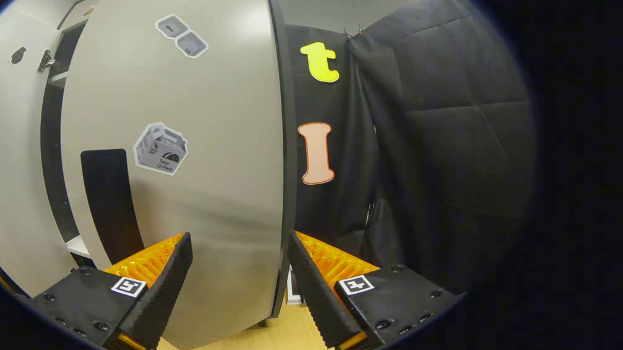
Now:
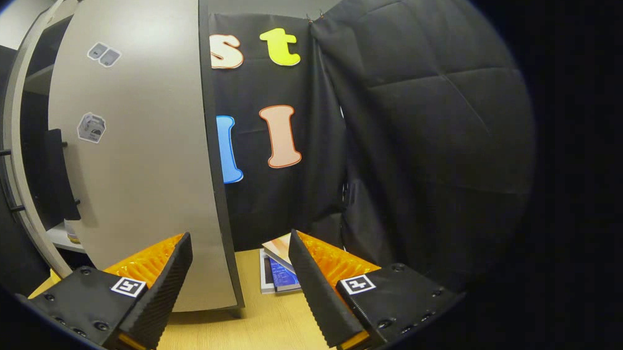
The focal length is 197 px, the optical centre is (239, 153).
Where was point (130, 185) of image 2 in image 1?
[200, 210]
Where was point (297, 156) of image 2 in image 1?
[331, 174]
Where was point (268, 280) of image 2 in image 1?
[294, 291]
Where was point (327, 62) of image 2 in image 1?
[364, 81]
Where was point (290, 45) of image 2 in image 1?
[329, 61]
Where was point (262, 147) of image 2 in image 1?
[299, 163]
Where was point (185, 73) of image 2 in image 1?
[270, 93]
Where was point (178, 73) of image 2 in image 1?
[263, 93]
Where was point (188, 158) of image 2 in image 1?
[267, 184]
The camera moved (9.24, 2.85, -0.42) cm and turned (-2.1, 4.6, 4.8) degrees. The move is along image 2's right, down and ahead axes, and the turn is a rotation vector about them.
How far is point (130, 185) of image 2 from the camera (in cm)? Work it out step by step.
In image 1: (200, 210)
Lens distortion: too large to triangulate
Depth by eye ≈ 25.0 cm
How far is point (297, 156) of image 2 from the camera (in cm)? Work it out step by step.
In image 1: (331, 174)
Lens distortion: too large to triangulate
Depth by eye ≈ 86.0 cm
